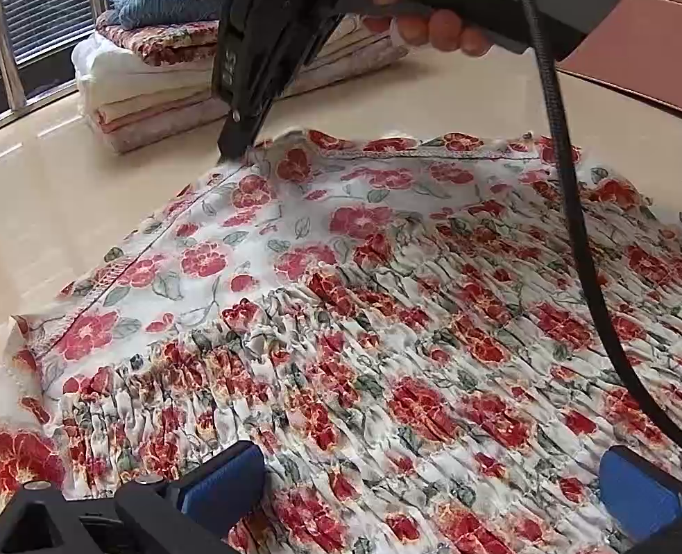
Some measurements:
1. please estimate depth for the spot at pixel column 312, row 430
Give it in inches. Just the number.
6
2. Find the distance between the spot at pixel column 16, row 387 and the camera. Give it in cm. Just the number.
17
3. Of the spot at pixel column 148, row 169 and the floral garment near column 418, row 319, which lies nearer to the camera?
floral garment near column 418, row 319
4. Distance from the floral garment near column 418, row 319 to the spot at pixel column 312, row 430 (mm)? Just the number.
59
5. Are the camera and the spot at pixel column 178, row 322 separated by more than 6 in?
yes
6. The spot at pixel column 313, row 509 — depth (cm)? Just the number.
14
